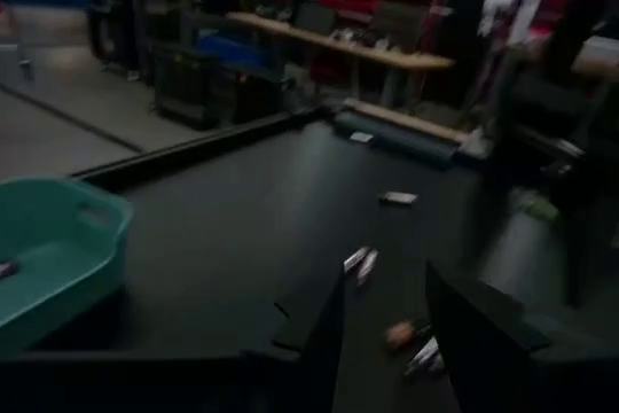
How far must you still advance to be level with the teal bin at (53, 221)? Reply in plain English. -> Around 16.4 centimeters forward.
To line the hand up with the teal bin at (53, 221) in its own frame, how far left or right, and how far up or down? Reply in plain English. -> The gripper should go 23.8 centimeters to the left and 5.0 centimeters down.
